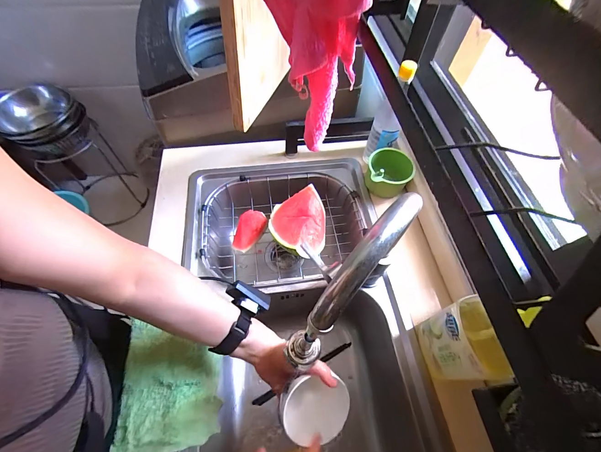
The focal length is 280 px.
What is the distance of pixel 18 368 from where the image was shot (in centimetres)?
20.1

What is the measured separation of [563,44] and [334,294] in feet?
1.742

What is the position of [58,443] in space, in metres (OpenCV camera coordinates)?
(-0.232, 0.208, 0.264)

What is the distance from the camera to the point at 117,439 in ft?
1.334

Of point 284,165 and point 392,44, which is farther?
point 284,165

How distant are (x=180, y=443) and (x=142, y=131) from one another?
158.7cm

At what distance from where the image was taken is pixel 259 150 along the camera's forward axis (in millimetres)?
735

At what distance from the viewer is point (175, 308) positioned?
0.354 m

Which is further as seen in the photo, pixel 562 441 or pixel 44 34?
pixel 44 34

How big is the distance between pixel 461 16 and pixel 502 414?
0.739 m

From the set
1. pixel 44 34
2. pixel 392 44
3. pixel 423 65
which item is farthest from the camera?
pixel 44 34

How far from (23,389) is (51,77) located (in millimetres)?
1745

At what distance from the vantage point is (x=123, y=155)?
1.646m

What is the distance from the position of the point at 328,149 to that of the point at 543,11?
1.495 feet

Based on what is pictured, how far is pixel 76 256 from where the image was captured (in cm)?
23.4

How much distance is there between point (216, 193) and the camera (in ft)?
2.170

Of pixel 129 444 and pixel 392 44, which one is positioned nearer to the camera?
pixel 129 444

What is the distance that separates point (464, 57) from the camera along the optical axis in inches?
27.21

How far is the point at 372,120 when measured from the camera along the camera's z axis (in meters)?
0.667

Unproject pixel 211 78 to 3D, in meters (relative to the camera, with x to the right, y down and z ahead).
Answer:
(-0.201, -0.333, 0.625)

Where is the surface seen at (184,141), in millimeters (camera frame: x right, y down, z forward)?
(-309, -224, 733)

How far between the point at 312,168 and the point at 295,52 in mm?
494

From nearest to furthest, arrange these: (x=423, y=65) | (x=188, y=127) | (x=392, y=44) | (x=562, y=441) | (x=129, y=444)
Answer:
(x=562, y=441) → (x=129, y=444) → (x=392, y=44) → (x=423, y=65) → (x=188, y=127)
